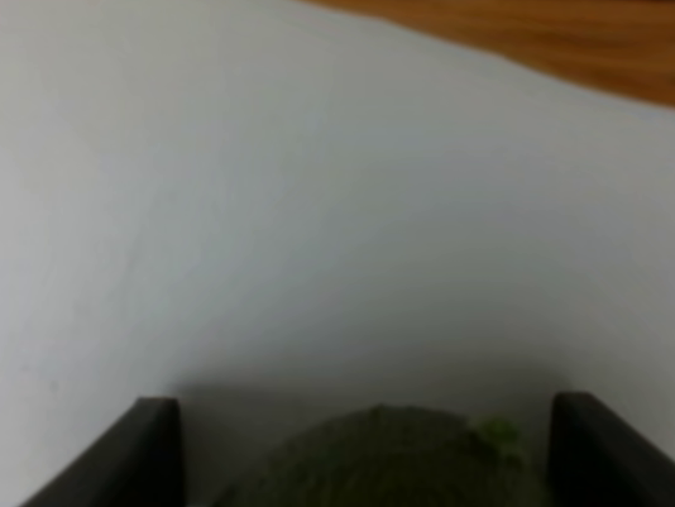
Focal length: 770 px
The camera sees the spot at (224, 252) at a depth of 12 cm.
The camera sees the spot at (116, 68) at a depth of 12 cm.
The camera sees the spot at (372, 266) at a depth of 13 cm.
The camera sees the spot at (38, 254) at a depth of 12 cm.
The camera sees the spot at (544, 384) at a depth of 13 cm.
